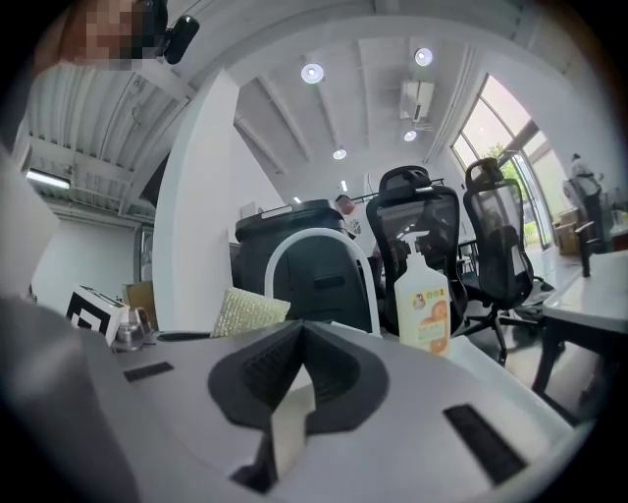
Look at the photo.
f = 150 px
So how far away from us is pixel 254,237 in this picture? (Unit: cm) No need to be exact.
63 centimetres
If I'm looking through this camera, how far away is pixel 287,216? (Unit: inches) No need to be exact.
22 inches
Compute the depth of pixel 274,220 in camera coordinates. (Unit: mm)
564 millimetres
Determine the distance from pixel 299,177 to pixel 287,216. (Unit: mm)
5824 millimetres
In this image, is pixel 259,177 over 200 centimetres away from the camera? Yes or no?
yes
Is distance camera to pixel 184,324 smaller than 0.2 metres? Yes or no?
no
